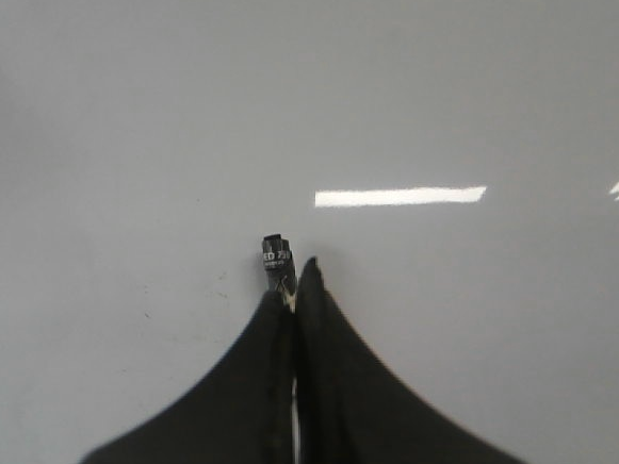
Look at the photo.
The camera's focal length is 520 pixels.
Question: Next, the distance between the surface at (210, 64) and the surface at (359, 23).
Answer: About 0.116 meters.

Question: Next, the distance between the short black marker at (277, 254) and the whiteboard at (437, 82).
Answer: About 0.178 meters.

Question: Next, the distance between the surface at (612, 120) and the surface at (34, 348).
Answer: About 0.463 meters.

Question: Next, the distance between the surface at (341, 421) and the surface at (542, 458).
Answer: About 0.401 meters.

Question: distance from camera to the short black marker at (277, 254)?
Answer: Maybe 0.362 meters.

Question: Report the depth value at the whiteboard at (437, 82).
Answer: That's 0.394 meters.

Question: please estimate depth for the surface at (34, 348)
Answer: Roughly 0.383 meters from the viewpoint.

